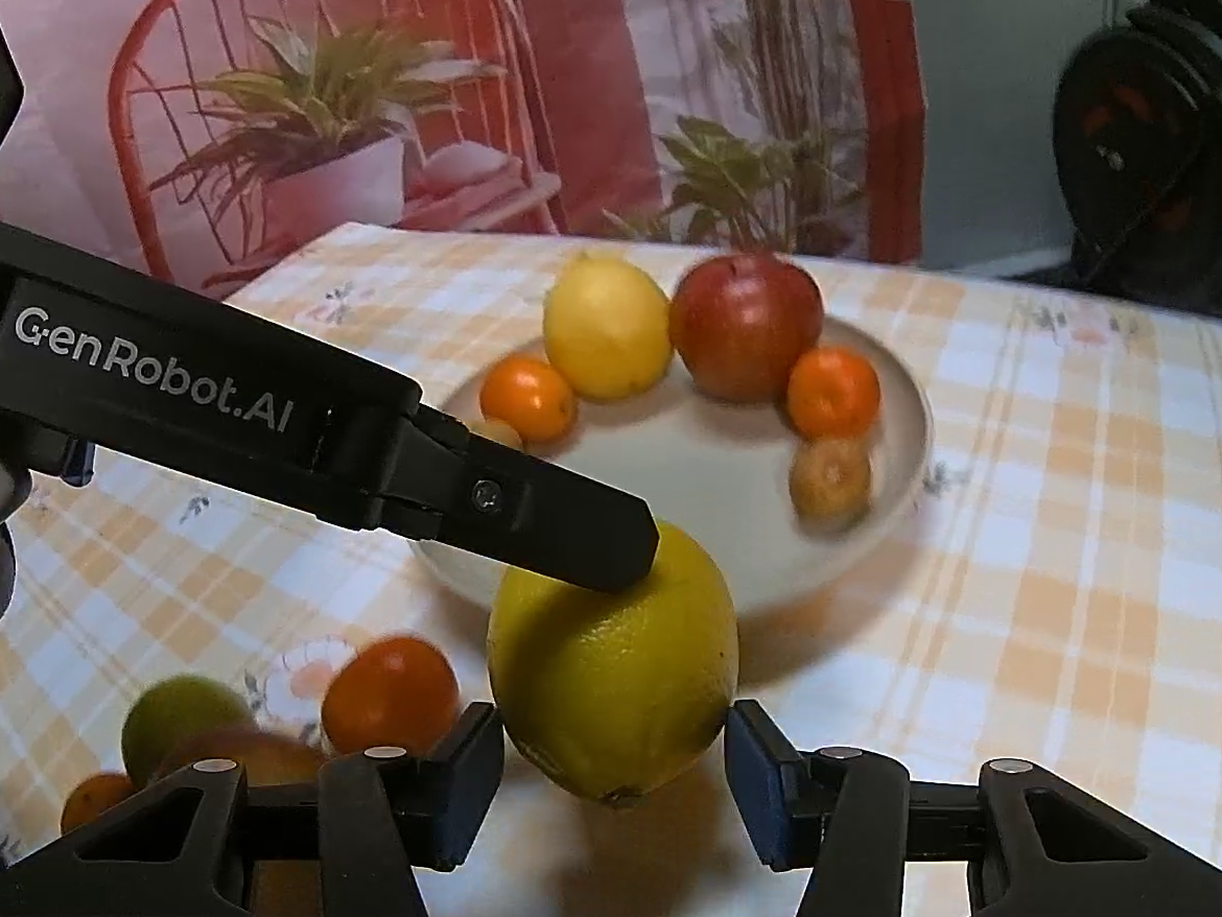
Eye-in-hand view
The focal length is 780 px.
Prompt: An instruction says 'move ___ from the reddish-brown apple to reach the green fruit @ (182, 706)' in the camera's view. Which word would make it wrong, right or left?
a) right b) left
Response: a

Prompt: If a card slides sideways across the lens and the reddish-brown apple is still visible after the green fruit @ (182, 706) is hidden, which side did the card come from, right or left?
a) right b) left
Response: b

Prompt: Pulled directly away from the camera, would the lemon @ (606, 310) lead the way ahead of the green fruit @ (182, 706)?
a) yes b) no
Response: a

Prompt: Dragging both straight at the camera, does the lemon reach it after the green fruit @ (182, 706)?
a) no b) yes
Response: b

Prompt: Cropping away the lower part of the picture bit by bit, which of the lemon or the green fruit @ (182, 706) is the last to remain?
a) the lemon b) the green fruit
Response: a

